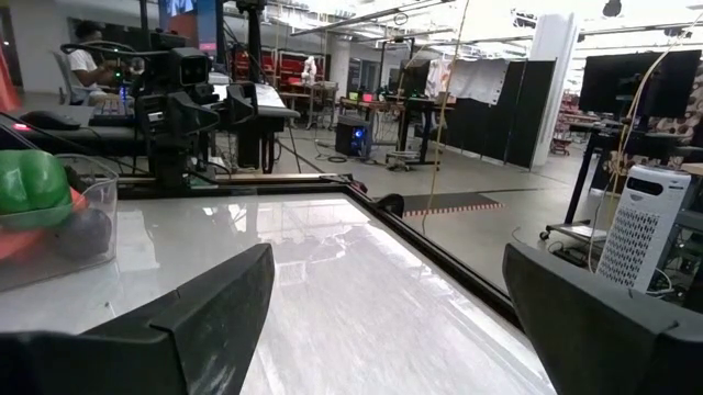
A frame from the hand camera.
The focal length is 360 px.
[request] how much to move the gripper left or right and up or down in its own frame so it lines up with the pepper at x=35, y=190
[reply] 0.339 meters to the left / 0.061 meters down.
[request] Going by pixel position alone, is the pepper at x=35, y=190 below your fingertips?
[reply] No.
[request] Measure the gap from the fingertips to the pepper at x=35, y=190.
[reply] 0.423 meters.
